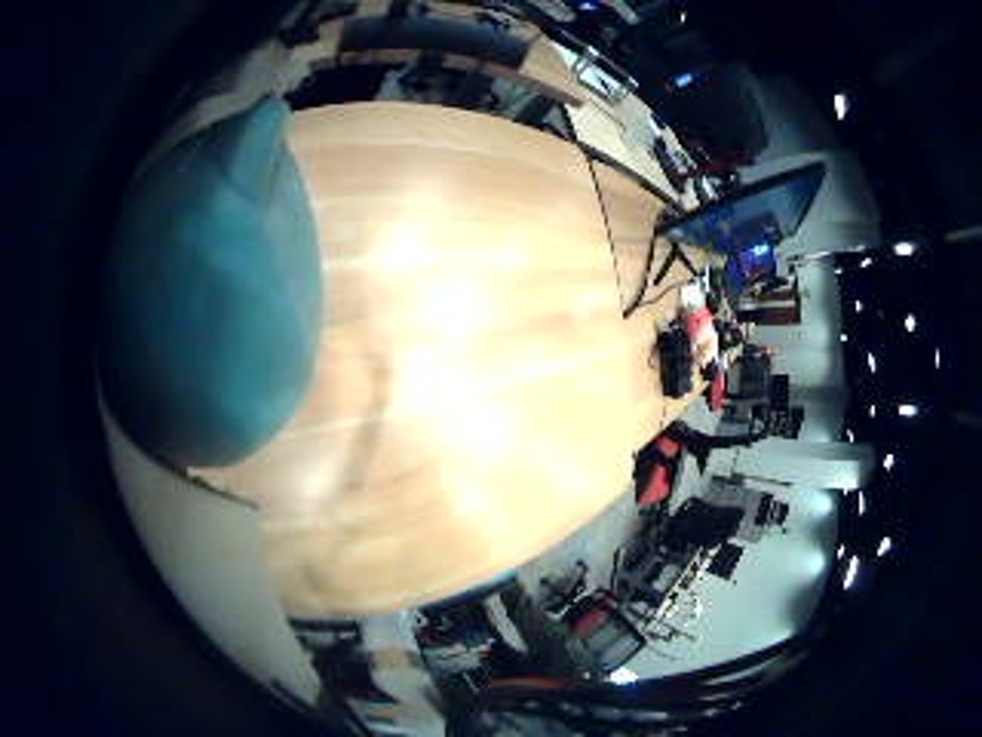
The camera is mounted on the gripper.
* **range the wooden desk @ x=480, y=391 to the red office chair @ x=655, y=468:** 116 cm
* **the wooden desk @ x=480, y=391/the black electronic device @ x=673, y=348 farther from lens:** the black electronic device
